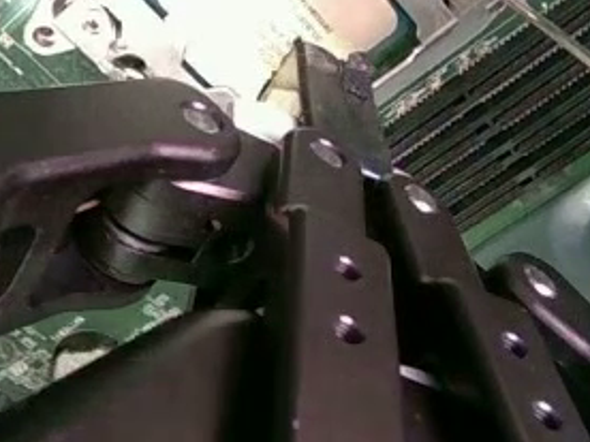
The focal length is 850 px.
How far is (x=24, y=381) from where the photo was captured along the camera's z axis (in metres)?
0.254

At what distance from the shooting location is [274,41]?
187 millimetres

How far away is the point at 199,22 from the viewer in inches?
7.26

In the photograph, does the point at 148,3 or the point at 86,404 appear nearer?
the point at 86,404

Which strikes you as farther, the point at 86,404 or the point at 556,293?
the point at 556,293

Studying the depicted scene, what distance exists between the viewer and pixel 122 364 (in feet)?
0.259

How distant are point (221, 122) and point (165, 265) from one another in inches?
0.81

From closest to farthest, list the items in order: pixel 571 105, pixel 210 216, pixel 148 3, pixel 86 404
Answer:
1. pixel 86 404
2. pixel 210 216
3. pixel 148 3
4. pixel 571 105

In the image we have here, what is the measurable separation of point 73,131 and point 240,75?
0.100 meters

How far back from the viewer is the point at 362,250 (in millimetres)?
99

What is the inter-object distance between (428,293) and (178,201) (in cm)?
3.3

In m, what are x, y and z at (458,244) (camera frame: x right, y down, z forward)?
(0.022, 0.003, 0.117)

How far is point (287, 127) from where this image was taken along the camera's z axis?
0.131 meters

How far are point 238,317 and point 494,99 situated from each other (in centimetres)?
13.4

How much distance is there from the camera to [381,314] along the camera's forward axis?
0.296ft

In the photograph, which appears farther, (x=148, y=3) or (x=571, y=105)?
(x=571, y=105)

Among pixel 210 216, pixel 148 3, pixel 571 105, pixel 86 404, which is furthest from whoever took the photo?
pixel 571 105

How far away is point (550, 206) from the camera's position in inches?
8.94

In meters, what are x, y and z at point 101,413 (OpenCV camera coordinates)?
(-0.017, 0.016, 0.073)

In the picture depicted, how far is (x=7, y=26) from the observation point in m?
0.190

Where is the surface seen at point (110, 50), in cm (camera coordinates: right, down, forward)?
(-4.2, -3.9, 19.0)

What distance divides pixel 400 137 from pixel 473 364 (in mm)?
123
